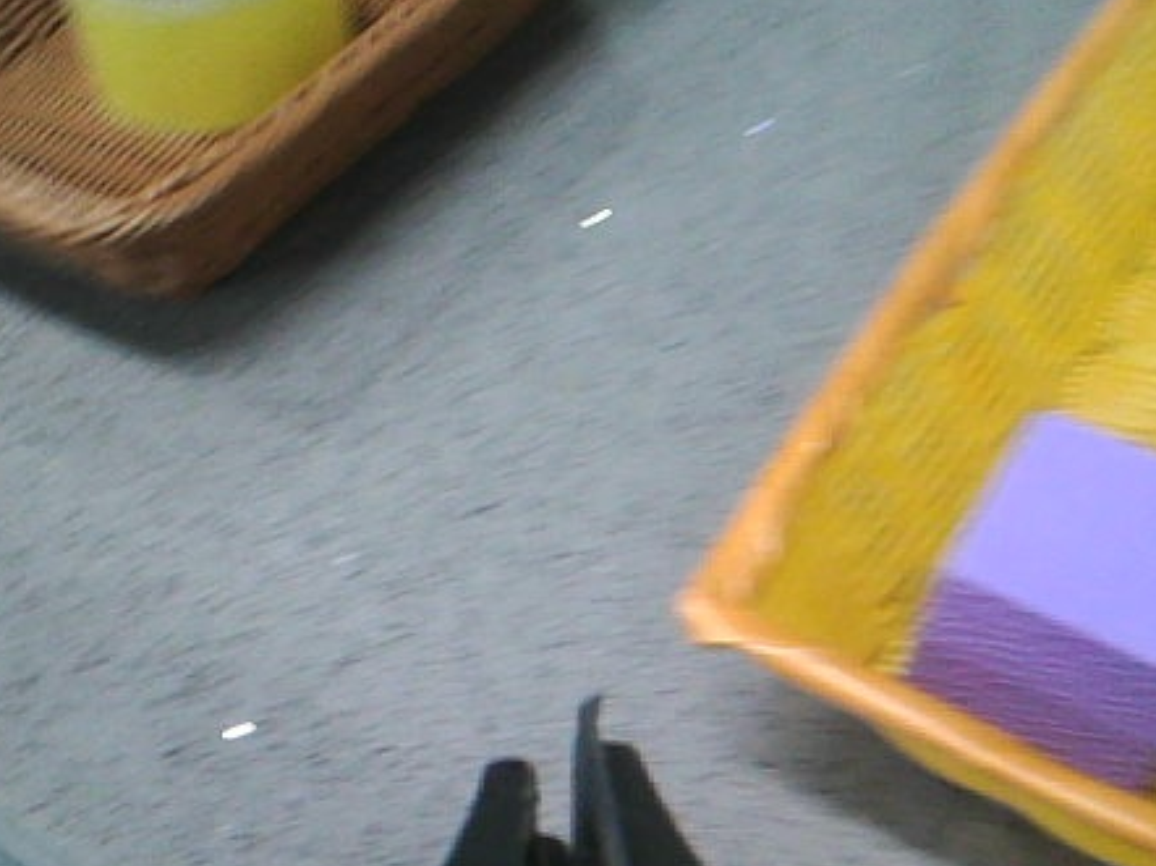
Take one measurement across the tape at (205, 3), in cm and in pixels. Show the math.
Physical size ≈ 11.2 cm
Opposite edges: (69, 19), (351, 19)
Size in the image = 351 - 69 = 282 px
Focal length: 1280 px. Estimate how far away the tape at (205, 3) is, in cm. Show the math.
Depth = focal length · physical size / size in the image = 1280 · 11.2 / 282 = 50.8 cm
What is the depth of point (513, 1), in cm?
55.1
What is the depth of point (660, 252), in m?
0.483
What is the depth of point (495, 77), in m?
0.570
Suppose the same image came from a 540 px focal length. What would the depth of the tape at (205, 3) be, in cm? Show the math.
Depth = focal length · physical size / size in the image = 540 · 11.2 / 282 = 21.4 cm
